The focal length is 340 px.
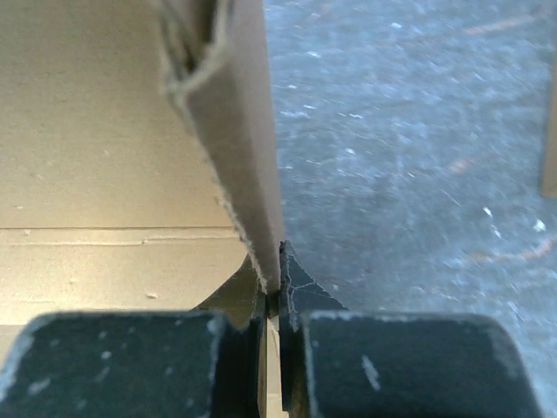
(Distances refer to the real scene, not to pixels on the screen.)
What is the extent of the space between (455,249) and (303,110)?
0.245 metres

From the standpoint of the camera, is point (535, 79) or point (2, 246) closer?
point (2, 246)

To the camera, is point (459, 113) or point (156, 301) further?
point (459, 113)

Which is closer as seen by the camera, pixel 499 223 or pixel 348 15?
pixel 499 223

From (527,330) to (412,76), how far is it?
0.299 metres

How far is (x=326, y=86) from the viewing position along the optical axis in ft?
1.433

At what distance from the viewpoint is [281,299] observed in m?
0.086

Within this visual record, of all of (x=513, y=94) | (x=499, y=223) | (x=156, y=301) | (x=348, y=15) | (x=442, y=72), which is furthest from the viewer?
(x=348, y=15)

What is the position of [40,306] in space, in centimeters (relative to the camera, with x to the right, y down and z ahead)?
(-15.1, 6.1, 21.3)

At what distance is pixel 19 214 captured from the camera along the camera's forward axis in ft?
0.657

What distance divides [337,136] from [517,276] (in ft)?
0.794

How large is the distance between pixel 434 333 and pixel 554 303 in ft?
1.265

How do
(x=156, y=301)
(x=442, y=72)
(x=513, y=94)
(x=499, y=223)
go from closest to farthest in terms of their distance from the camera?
1. (x=156, y=301)
2. (x=499, y=223)
3. (x=513, y=94)
4. (x=442, y=72)

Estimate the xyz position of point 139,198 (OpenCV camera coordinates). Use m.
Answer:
(-0.075, -0.006, 0.184)

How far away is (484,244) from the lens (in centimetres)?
34.7

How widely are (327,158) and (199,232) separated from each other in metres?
0.247

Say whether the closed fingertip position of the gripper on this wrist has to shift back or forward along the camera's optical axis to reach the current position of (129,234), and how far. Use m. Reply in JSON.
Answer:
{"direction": "forward", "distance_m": 0.060}

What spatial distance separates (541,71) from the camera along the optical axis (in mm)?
367

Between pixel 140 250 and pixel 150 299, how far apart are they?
3.0 cm

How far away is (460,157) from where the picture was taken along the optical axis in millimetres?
372

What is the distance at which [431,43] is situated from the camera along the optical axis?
41.0cm

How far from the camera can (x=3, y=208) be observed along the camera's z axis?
0.642ft

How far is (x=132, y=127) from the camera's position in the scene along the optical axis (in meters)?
0.141

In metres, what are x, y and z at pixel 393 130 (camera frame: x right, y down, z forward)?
(0.136, -0.094, 0.399)

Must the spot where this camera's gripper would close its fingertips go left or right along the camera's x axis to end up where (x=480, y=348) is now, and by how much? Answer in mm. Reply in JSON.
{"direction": "right", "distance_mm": 21}

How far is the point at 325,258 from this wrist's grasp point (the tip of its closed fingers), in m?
0.249

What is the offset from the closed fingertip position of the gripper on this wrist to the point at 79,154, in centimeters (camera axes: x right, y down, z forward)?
(-9.0, -4.2, 0.6)
